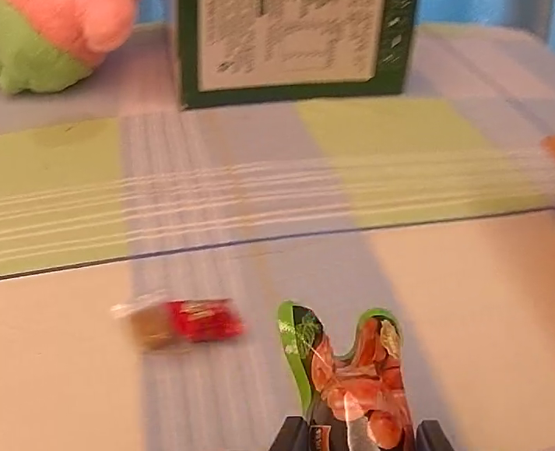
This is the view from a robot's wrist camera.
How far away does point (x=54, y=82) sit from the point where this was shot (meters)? That's 0.490 m.
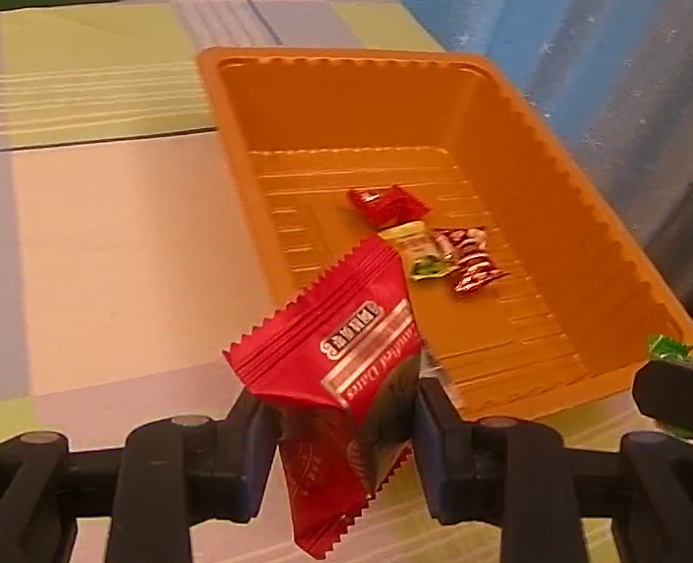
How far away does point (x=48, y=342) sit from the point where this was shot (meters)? That's 0.315 m.
